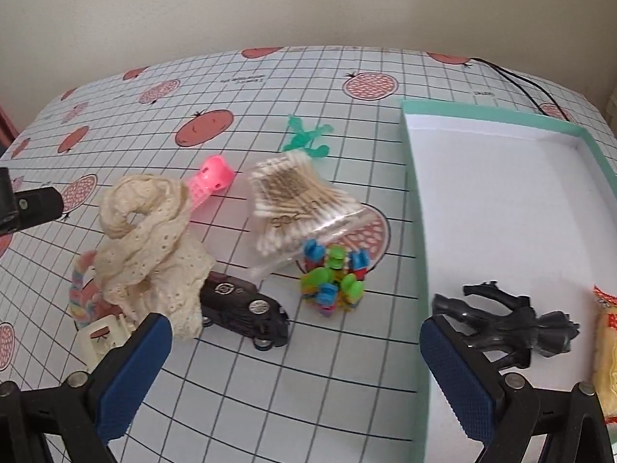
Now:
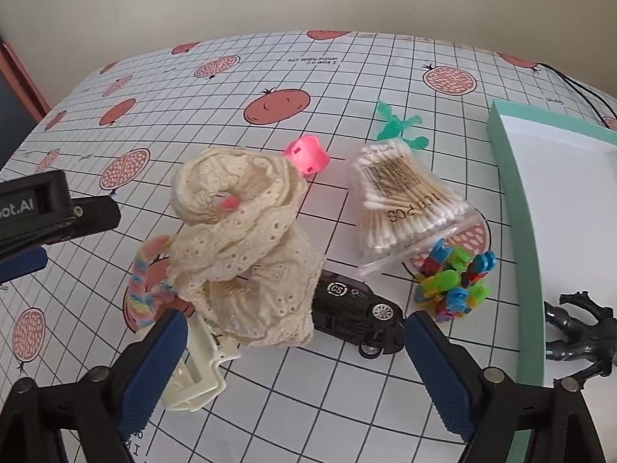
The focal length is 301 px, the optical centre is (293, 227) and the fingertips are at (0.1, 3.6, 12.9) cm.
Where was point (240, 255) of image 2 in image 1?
[140, 263]
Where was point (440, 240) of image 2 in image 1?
[316, 240]
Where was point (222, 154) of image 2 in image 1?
[133, 180]
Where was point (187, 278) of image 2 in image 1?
[106, 283]
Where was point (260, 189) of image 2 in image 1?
[158, 207]
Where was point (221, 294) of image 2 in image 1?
[137, 296]
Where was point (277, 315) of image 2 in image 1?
[168, 310]
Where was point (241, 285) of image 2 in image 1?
[147, 287]
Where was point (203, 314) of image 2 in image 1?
[126, 315]
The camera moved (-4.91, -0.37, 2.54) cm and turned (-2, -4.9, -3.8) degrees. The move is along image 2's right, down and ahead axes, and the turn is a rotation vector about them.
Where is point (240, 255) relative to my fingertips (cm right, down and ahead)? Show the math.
In image 1: (140, 263)
Lens distortion: too large to triangulate
Estimated depth ≈ 13.4 cm
Right of the camera = (x - centre x) · depth / focal length = (240 - 293) · 13.4 / 301 = -2.4 cm
Down from the camera = (y - centre y) · depth / focal length = (255 - 227) · 13.4 / 301 = 1.2 cm
From the fingertips = (right, down, depth) - fingertips = (-2.4, 1.2, 13.4) - (0.1, 3.6, 12.9) = (-2.5, -2.4, 0.5) cm
Between the fingers? no
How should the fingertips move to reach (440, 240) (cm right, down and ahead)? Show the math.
In image 1: (316, 240)
Lens distortion: too large to triangulate
Estimated depth ≈ 13.5 cm
Right of the camera ≈ 7.2 cm
Down from the camera ≈ 0.6 cm
From the fingertips = (right, down, depth) - fingertips = (7.2, 0.6, 13.5) - (0.1, 3.6, 12.9) = (7.1, -3.0, 0.6) cm
Between the fingers? no
